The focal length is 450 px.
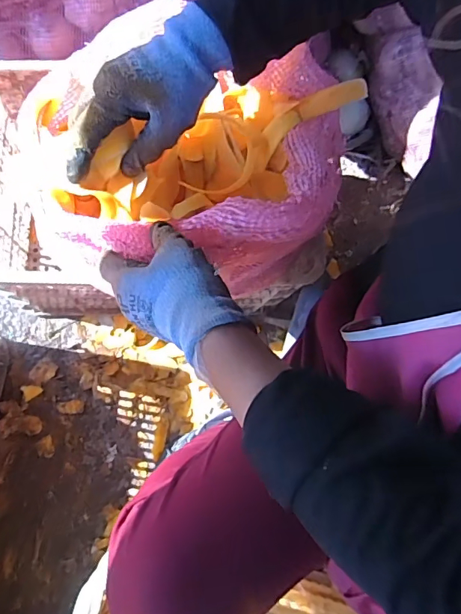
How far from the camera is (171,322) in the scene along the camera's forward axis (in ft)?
1.106

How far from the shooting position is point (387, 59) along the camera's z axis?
0.843 m

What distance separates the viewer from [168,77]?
35.0 centimetres

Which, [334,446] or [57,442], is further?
[57,442]

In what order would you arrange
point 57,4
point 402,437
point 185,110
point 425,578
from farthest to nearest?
1. point 57,4
2. point 185,110
3. point 402,437
4. point 425,578

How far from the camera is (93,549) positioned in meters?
0.749

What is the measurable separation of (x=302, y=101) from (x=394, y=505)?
36.5 cm

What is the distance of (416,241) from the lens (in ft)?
1.051

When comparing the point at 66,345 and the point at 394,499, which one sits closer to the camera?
the point at 394,499

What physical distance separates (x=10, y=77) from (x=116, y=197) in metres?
0.420

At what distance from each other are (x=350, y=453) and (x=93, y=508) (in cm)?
64.3

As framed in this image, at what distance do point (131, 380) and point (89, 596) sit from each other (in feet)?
1.171

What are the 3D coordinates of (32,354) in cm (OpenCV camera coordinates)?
(-37.1, 8.7, 80.2)

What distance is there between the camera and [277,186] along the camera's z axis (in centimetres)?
48.1

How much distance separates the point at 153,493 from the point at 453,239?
341 millimetres

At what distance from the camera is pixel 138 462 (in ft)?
2.605

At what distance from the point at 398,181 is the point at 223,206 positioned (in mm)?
716

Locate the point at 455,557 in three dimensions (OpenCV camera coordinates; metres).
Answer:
(0.105, 0.119, 0.234)

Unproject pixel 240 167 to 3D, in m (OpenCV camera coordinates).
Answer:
(0.008, -0.149, 0.478)

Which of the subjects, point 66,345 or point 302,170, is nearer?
point 302,170

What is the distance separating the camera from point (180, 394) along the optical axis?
816 mm

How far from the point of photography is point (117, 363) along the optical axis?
0.818 meters

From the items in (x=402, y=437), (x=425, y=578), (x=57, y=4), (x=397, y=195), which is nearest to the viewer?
(x=425, y=578)
